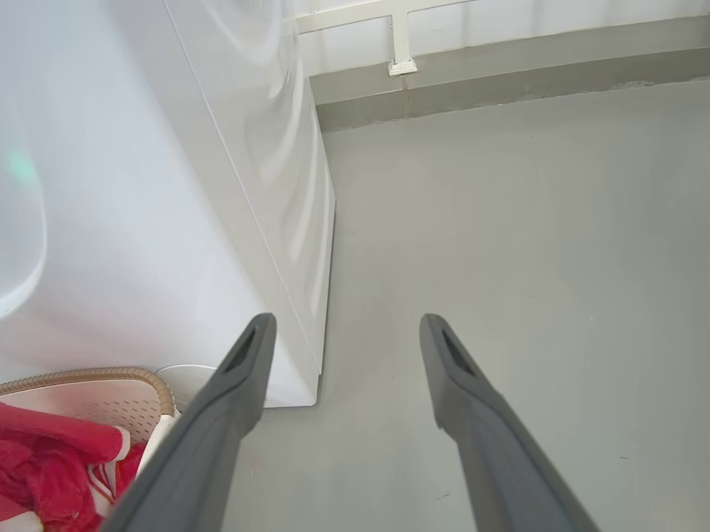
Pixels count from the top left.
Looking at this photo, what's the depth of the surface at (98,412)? The surface at (98,412) sits about 39.0 centimeters away.
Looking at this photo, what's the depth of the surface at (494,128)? The surface at (494,128) sits about 90.6 centimeters away.
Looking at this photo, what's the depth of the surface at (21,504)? The surface at (21,504) sits about 26.9 centimeters away.
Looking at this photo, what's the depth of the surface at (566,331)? The surface at (566,331) sits about 48.1 centimeters away.
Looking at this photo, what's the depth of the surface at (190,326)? The surface at (190,326) sits about 31.9 centimeters away.
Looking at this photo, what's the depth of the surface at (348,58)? The surface at (348,58) sits about 114.1 centimeters away.
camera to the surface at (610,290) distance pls Its depth is about 51.7 centimeters.
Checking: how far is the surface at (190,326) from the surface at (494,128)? Straight line: 84.3 centimeters.
